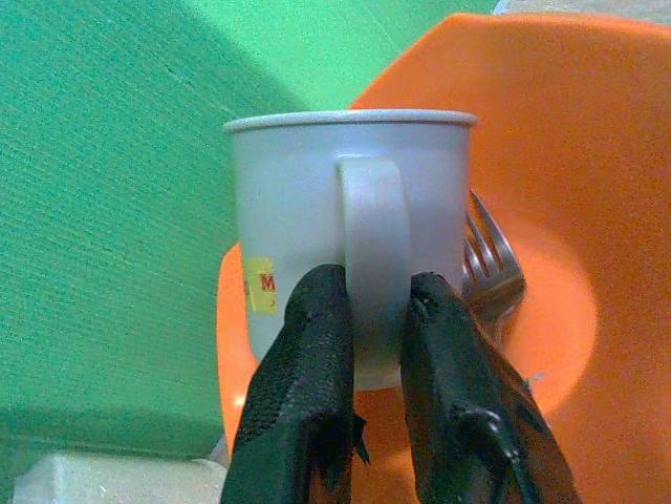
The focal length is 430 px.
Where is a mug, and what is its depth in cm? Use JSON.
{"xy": [358, 189], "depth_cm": 8.5}
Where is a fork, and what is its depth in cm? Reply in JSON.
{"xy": [495, 284], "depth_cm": 16.2}
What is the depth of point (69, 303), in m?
0.170
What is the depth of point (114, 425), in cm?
19.9
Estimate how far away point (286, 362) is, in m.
0.066
